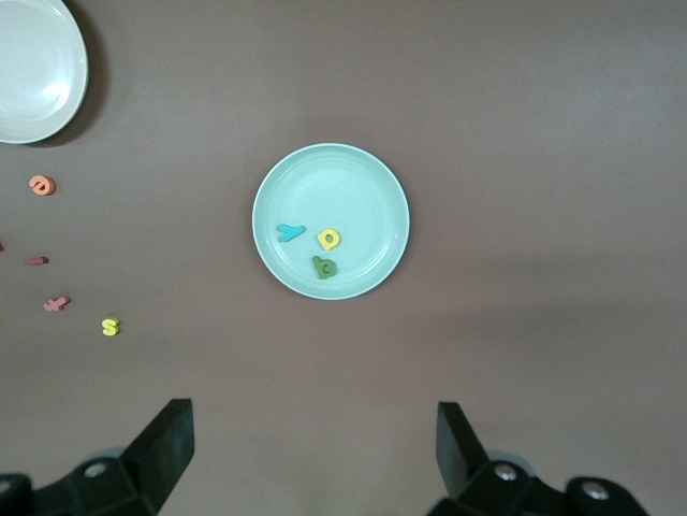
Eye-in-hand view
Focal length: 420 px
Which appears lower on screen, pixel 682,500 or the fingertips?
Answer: pixel 682,500
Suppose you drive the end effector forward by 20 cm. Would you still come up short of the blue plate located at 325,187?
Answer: yes
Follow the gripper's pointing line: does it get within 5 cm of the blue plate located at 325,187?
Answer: no
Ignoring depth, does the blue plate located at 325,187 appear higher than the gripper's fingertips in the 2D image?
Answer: yes
